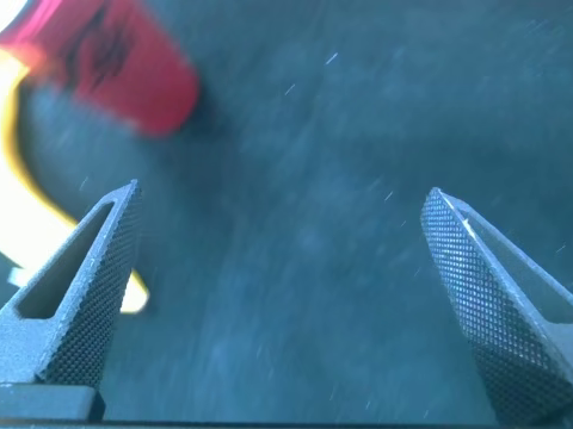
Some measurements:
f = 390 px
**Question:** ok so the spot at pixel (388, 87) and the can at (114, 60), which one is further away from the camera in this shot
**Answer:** I think the spot at pixel (388, 87).

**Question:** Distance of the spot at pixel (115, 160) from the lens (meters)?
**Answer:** The depth is 0.249 meters.

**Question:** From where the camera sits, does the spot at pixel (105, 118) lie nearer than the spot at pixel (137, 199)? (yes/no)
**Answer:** No.

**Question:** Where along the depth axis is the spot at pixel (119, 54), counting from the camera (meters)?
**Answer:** 0.150 meters or so.

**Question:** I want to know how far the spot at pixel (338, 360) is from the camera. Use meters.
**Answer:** Maybe 0.244 meters.

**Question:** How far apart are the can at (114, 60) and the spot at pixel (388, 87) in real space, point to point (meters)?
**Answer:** 0.159 meters or so.

